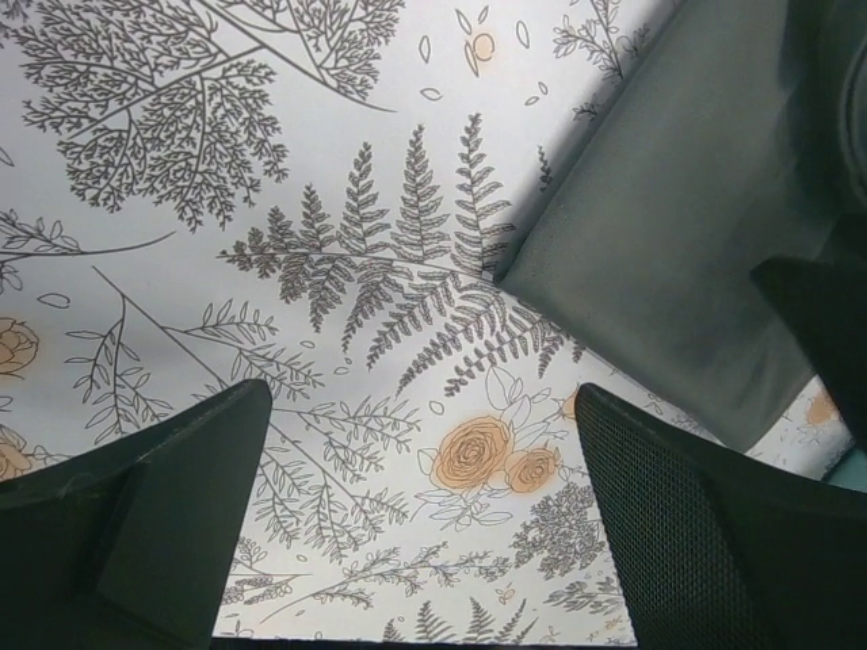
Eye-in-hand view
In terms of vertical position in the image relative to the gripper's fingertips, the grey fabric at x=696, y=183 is further up.
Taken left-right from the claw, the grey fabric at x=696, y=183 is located 10.6 centimeters right.
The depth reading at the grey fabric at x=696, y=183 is 20.1 centimeters.
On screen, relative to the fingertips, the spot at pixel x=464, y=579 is lower.
